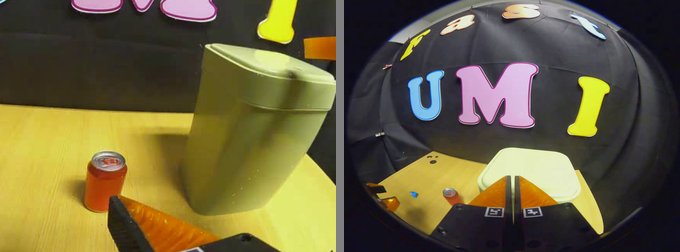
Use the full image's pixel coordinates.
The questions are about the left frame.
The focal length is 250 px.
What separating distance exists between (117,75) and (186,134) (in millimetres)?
260

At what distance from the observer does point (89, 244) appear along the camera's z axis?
0.325 m

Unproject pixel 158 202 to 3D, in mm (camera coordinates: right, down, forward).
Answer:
(-6, 157, 445)

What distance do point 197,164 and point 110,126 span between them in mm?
292

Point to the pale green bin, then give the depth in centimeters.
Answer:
[250,138], 33.2 centimeters

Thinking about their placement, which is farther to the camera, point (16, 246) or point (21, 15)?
point (21, 15)

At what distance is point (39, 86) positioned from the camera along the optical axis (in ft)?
1.933

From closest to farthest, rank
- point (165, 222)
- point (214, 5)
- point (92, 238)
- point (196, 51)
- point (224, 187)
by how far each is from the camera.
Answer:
point (165, 222), point (92, 238), point (224, 187), point (214, 5), point (196, 51)

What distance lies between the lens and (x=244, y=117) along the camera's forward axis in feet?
1.053

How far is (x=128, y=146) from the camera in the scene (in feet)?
1.922

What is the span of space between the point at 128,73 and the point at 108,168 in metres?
0.362

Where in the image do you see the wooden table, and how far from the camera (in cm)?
[15, 154], 44.8 cm

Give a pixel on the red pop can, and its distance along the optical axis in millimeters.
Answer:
(105,181), 351 millimeters

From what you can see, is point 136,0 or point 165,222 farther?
point 136,0

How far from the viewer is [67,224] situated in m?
0.345

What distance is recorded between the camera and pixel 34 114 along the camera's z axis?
61.0 centimetres

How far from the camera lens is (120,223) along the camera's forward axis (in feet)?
0.441

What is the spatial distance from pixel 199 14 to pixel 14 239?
0.638m

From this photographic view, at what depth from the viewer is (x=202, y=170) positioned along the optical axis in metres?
0.433

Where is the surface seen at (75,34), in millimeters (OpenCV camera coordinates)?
(-208, -246, 522)
